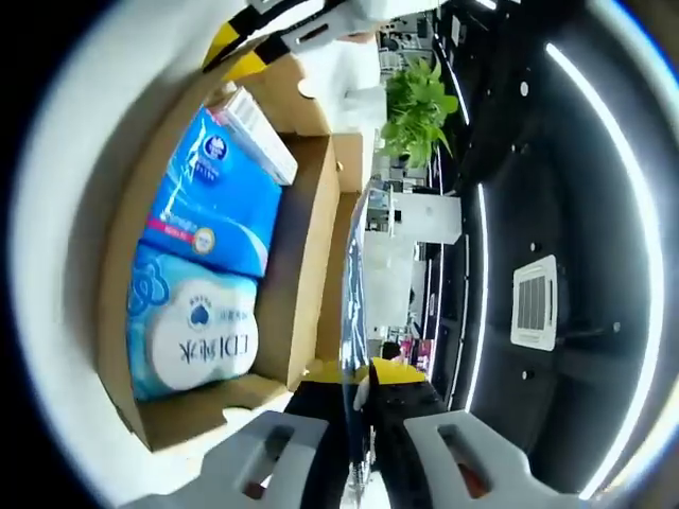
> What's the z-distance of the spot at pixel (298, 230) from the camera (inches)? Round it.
Approx. 9 in
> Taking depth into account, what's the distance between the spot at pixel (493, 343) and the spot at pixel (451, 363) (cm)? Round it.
Approx. 188 cm
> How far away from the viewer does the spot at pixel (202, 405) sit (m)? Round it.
Approx. 0.10 m
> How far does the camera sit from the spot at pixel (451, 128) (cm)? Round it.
Approx. 453 cm
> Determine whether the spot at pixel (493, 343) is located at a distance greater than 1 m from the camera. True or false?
True
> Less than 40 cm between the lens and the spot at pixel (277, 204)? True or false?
True
